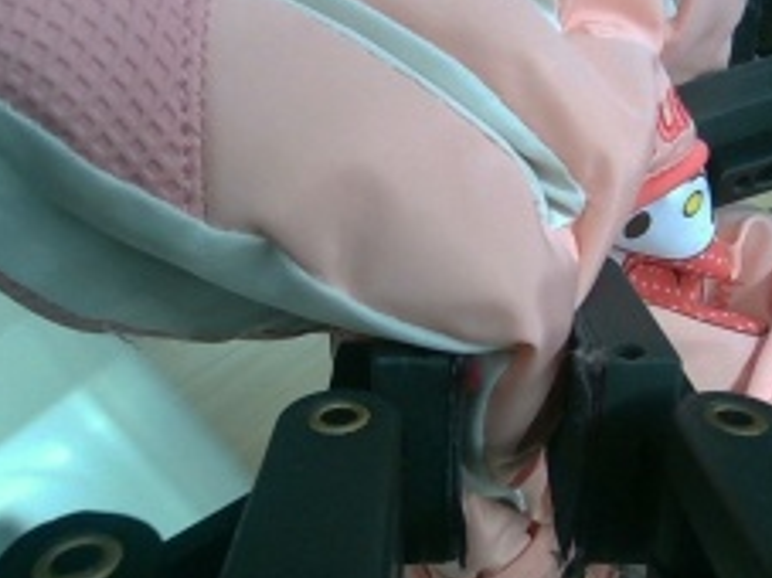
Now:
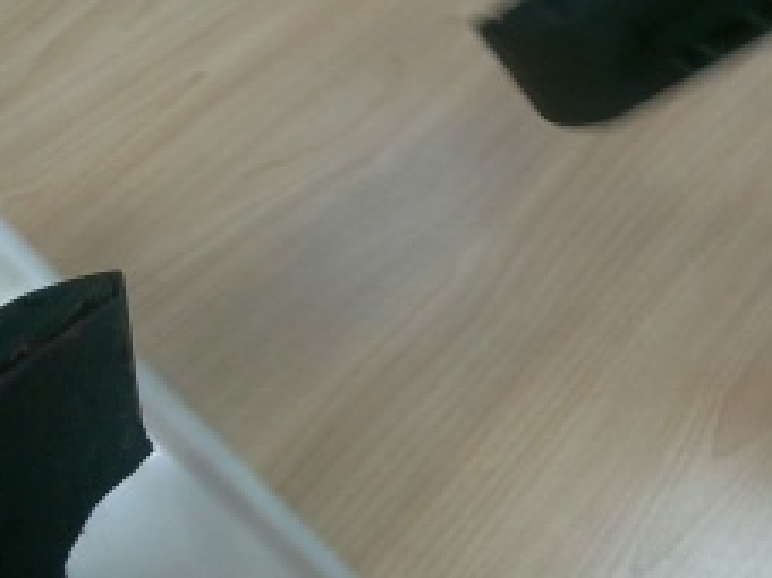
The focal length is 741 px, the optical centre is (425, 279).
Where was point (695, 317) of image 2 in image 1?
hidden
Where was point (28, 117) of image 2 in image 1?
hidden
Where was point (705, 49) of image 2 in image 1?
moved
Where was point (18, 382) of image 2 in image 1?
on the gripper
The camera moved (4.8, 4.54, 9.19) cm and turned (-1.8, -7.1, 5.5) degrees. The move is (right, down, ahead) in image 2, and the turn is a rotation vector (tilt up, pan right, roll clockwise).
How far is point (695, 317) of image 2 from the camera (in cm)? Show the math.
In image 1: hidden, so can't triangulate
Estimated depth ≈ 31.7 cm
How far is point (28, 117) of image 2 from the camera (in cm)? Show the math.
In image 1: hidden, so can't triangulate
Estimated depth ≈ 33.2 cm
